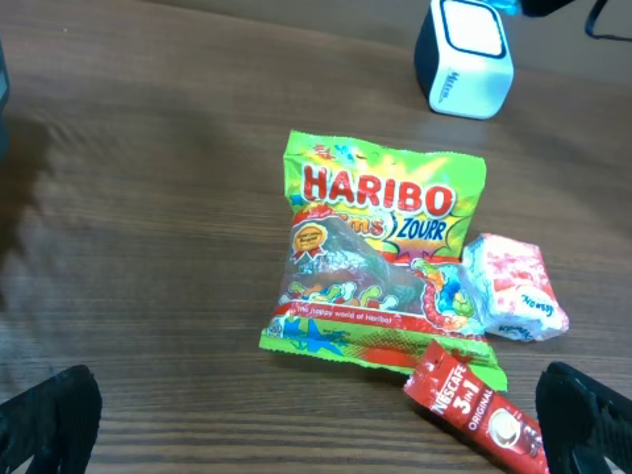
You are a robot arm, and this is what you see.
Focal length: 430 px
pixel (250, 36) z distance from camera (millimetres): 512
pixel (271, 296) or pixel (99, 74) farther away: pixel (99, 74)
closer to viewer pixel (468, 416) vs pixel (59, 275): pixel (468, 416)
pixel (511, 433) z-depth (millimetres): 214
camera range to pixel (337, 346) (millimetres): 233
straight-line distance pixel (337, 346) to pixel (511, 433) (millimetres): 98
